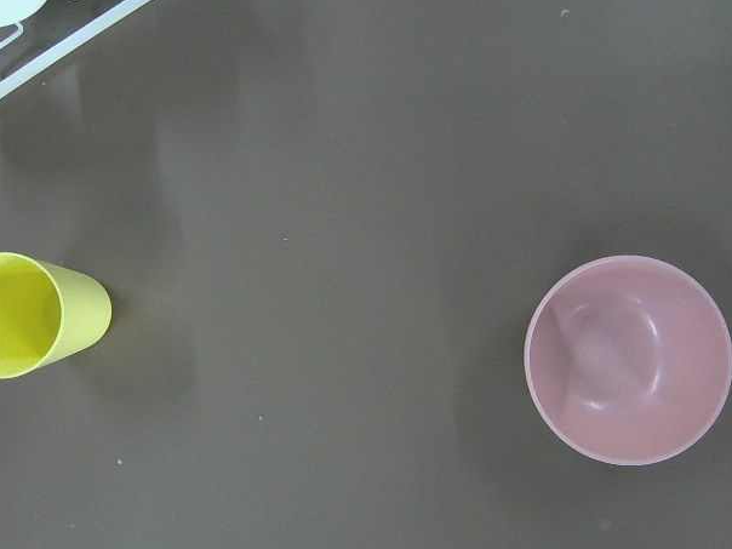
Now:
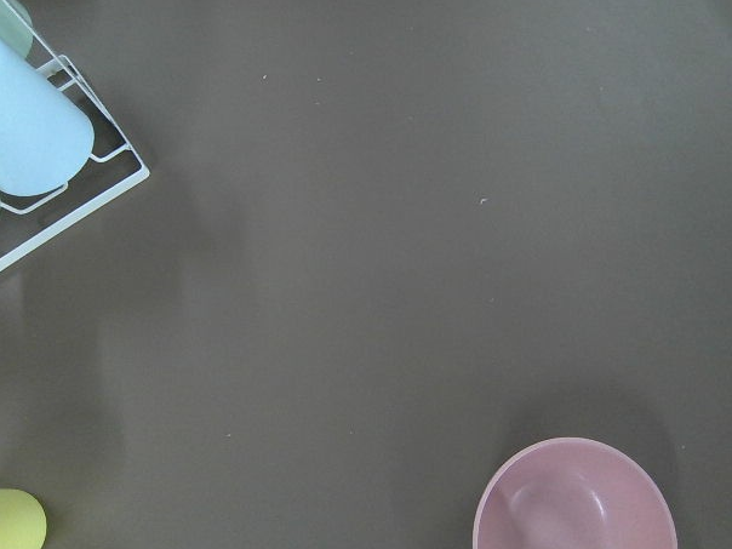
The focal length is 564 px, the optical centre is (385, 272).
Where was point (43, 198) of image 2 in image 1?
out of view
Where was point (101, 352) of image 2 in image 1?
[159, 148]
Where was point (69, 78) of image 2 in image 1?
out of view
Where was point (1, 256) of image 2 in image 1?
[56, 43]
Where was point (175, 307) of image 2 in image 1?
[232, 107]
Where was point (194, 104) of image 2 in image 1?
out of view
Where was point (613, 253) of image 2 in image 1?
[702, 78]
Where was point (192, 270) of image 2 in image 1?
[250, 70]
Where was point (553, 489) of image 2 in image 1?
[607, 313]
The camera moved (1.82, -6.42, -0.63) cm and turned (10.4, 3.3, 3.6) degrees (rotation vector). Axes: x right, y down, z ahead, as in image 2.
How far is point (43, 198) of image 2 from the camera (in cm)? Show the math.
Same point in image 1: out of view, so can't triangulate
Estimated depth: about 44.2 cm
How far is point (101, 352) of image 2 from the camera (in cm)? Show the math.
Same point in image 1: (159, 148)
Lens distortion: small
With the camera's turn undone = (159, 148) rotated by (-10.4, -3.3, -3.6) degrees = (121, 266)
Parallax in y = 266 - 352 = -86 px
Pixels from centre = 266 - 272 = -6 px
Depth = (focal length * move down - pixels from centre * move ahead) / parallax = (564 * (-6.42) - (-6) * (-0.63)) / (-86) = (-3620.88 - 3.78) / (-86) = -3624.66 / (-86) = 42.1 cm
